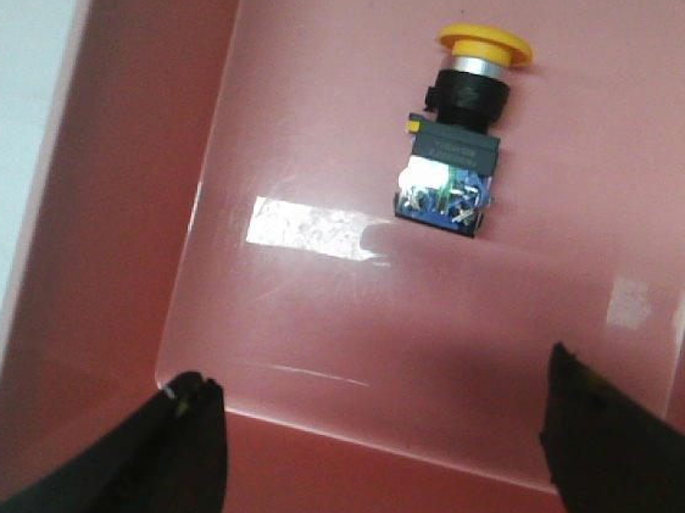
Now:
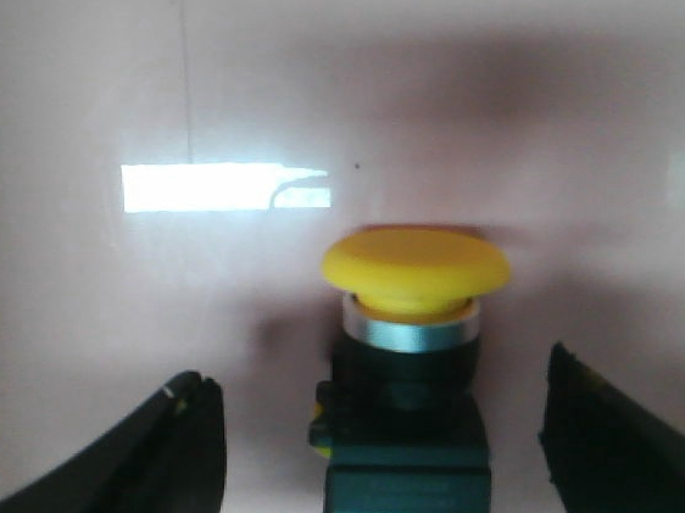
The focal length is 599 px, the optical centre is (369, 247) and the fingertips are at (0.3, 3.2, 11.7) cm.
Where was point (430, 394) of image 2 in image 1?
[479, 99]
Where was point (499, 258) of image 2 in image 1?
[528, 44]
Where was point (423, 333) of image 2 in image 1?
[484, 65]
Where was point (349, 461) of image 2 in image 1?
[427, 131]
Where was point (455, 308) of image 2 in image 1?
[501, 66]
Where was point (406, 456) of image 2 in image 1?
[457, 134]
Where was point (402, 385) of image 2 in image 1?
[466, 91]
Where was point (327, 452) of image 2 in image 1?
[416, 126]
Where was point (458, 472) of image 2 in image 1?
[482, 149]
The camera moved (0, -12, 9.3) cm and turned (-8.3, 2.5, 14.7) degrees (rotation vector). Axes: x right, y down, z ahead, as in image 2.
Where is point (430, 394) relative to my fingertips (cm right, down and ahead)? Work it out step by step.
In image 1: (479, 99)
Lens distortion: small
Without the rotation = (479, 99) rotated by (8.3, -2.5, -14.7) degrees = (403, -16)
Shift in y = -16 - 394 = -410 px
Pixels from centre = -16 - 247 = -263 px
Depth = (focal length * move down - pixels from centre * move ahead) / shift = (599 * (-12) - (-263) * 9.3) / (-410) = (-7188 - (-2445.9)) / (-410) = -4742.1 / (-410) = 11.6 cm
Right of the camera = (x - centre x) * depth / focal length = (430 - 369) * 11.6 / 599 = 1.2 cm
Down from the camera = (y - centre y) * depth / focal length = (394 - 247) * 11.6 / 599 = 2.8 cm
From the fingertips = (right, down, depth) - fingertips = (1.2, 2.8, 11.6) - (0.3, 3.2, 11.7) = (0.9, -0.4, -0.1) cm
Between the fingers? yes
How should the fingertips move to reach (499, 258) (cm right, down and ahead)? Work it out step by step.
In image 1: (528, 44)
Lens distortion: small
Without the rotation = (528, 44) rotated by (8.3, -2.5, -14.7) degrees = (439, -89)
Shift in y = -89 - 258 = -347 px
Pixels from centre = -89 - 247 = -336 px
Depth = (focal length * move down - pixels from centre * move ahead) / shift = (599 * (-12) - (-336) * 9.3) / (-347) = (-7188 - (-3124.8)) / (-347) = -4063.2 / (-347) = 11.7 cm
Right of the camera = (x - centre x) * depth / focal length = (499 - 369) * 11.7 / 599 = 2.5 cm
Down from the camera = (y - centre y) * depth / focal length = (258 - 247) * 11.7 / 599 = 0.2 cm
From the fingertips = (right, down, depth) - fingertips = (2.5, 0.2, 11.7) - (0.3, 3.2, 11.7) = (2.2, -3.0, 0.0) cm
Between the fingers? no
